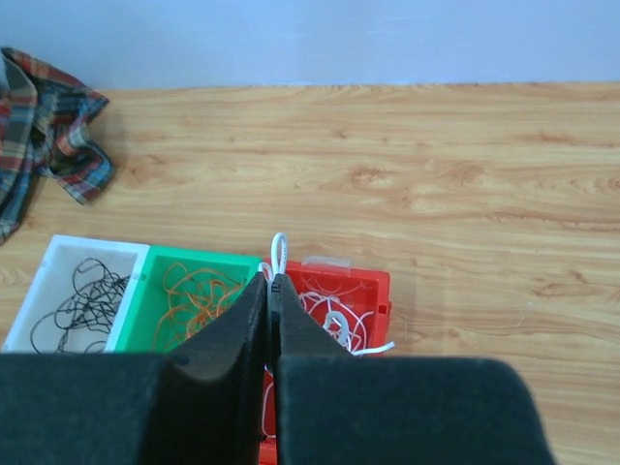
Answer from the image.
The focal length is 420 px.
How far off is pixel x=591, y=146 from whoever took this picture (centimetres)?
49.6 cm
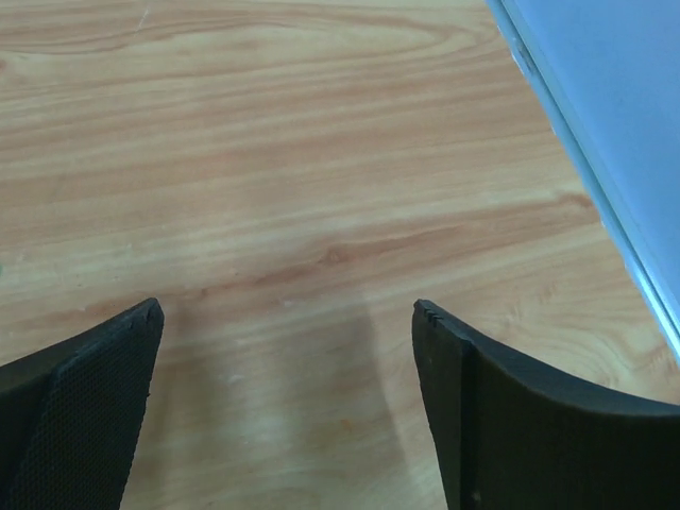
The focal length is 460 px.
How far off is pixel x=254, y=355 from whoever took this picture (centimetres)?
16.6 cm
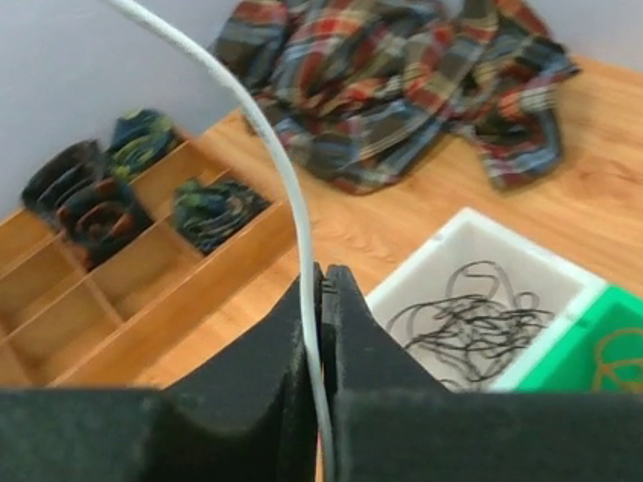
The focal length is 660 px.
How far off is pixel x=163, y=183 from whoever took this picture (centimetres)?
70.2 cm
